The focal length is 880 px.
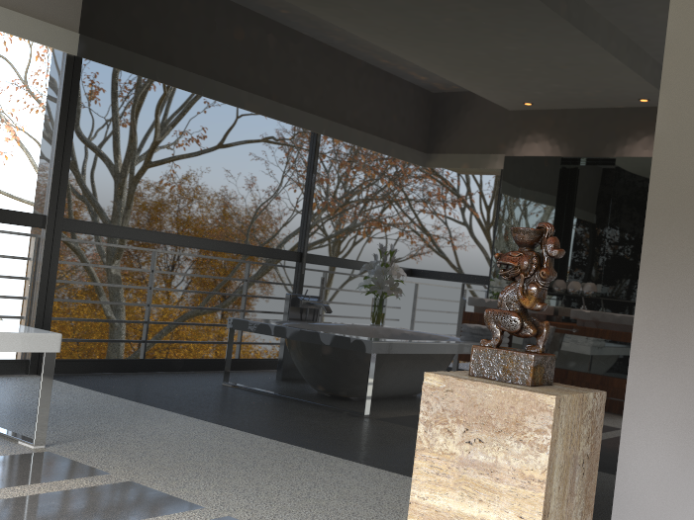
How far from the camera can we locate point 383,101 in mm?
4379

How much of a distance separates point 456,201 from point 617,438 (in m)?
1.28

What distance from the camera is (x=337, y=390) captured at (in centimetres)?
440

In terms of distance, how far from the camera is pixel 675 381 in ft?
11.2

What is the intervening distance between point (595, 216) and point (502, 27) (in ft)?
3.30

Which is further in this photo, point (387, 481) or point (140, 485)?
point (387, 481)

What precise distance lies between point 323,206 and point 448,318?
3.15ft

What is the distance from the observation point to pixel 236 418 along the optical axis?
4.80 m

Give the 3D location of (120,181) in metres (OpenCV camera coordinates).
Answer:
(-1.44, -0.50, 5.58)

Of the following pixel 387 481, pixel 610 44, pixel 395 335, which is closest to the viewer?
pixel 610 44

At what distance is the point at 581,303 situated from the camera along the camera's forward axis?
366cm

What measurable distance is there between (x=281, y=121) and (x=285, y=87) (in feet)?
0.61

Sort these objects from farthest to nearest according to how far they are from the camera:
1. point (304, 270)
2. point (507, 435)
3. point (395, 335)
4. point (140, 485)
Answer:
point (304, 270) → point (395, 335) → point (140, 485) → point (507, 435)

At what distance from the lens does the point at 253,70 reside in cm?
495

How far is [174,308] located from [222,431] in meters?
0.87

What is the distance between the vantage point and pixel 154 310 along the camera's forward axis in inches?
208

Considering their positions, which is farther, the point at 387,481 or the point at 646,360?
the point at 387,481

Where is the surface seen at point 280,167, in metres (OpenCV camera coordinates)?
(-0.36, -0.50, 4.76)

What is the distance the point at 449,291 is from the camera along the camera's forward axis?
4.05m

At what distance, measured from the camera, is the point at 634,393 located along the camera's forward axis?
138 inches

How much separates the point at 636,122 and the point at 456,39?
0.99 meters

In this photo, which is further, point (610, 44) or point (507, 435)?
point (610, 44)

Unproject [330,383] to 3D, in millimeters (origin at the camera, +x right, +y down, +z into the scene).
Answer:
(-85, 623, 4425)
